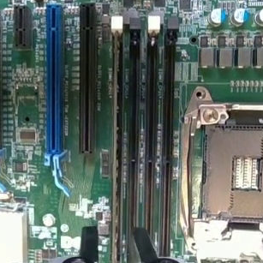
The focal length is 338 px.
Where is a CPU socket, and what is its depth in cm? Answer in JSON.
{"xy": [247, 171], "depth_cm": 20.3}
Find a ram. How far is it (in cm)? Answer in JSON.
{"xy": [118, 157], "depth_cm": 21.1}
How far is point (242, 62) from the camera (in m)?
0.195
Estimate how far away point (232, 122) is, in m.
0.200
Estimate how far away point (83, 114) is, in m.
0.209
